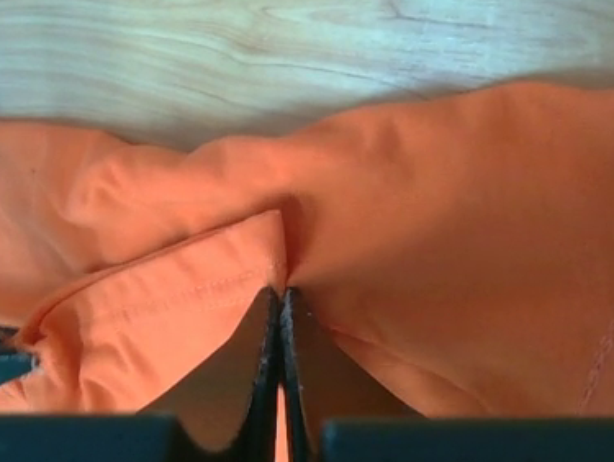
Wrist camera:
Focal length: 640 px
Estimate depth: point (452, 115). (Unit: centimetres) 12.5
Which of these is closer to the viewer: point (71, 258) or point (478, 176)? point (478, 176)
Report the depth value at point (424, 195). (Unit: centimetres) 13.2
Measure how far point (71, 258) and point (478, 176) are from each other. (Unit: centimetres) 15.8
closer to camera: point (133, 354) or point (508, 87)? point (508, 87)
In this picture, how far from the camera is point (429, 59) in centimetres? 12.6
